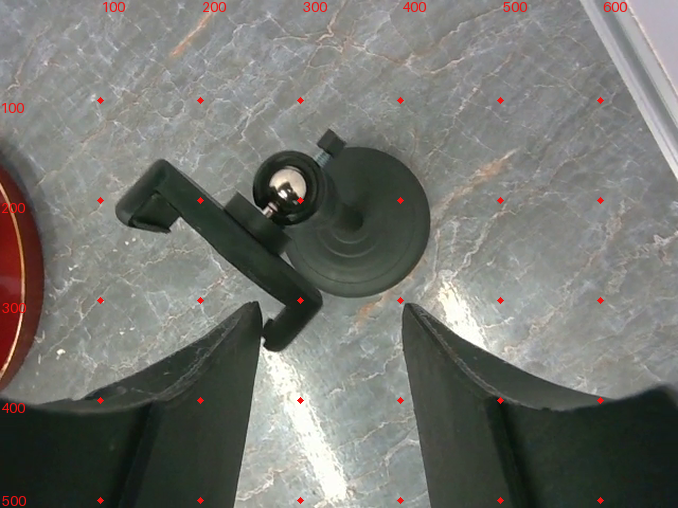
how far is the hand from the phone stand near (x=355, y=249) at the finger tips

6 in

